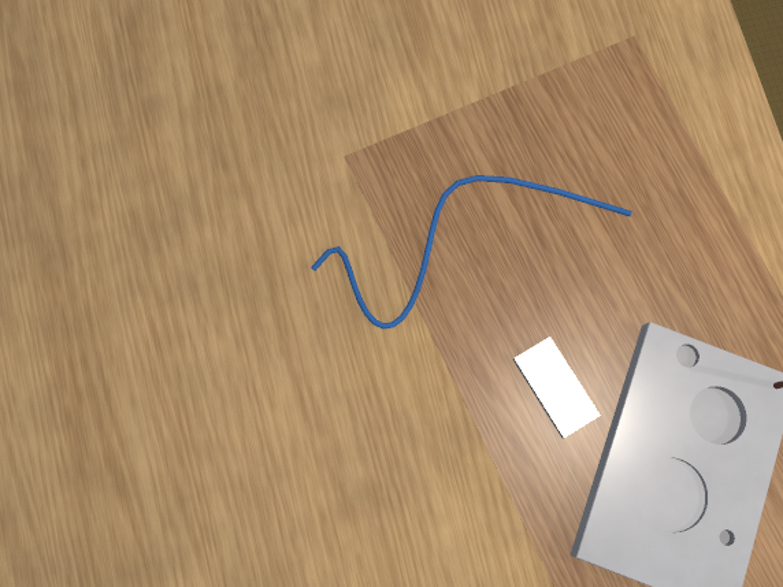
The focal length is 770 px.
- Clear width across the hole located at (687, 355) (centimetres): 2
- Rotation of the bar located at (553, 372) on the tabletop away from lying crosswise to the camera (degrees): 59
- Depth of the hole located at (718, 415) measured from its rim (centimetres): 1
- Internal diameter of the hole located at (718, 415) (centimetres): 4
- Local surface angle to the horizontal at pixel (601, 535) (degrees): 0
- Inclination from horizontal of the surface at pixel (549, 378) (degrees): 0
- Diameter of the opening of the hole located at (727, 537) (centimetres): 1
